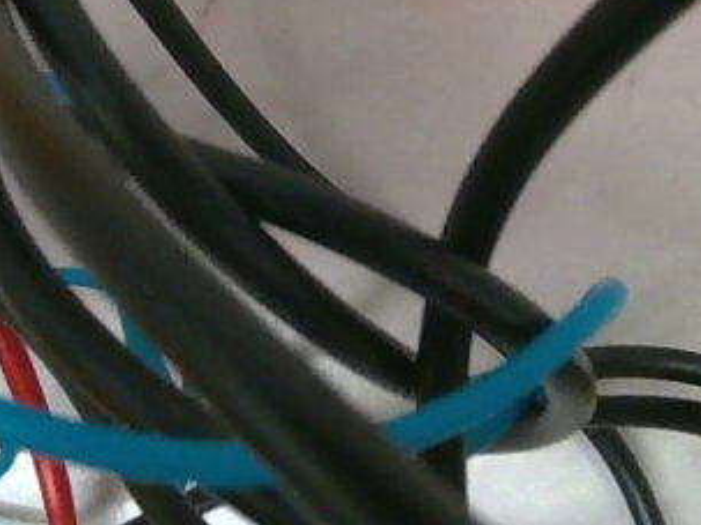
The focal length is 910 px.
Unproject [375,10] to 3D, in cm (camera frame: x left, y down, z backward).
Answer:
(-0.3, -2.6, -9.1)

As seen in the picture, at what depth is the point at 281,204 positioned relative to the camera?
0.056 metres

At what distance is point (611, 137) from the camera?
3.79 inches

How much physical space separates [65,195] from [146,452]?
0.017 metres

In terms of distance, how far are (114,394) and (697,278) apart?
0.073 m

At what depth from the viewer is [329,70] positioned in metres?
0.094

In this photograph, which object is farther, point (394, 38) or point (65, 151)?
point (394, 38)

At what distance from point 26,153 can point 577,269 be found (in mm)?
75

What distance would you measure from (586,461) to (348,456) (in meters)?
0.081

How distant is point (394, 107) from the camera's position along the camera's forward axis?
0.313ft

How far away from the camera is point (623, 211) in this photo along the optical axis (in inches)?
3.92

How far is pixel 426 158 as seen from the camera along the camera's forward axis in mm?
97

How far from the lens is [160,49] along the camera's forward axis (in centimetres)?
9.3

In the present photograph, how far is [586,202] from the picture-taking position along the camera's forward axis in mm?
99

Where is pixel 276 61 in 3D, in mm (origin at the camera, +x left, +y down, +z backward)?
(8, -21, -94)

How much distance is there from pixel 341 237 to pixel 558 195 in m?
0.047

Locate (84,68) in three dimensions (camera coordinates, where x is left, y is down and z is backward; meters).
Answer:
(0.015, -0.011, -0.048)

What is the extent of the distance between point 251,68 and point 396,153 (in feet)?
0.059

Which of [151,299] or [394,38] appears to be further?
[394,38]

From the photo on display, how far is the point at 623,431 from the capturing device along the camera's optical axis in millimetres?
110
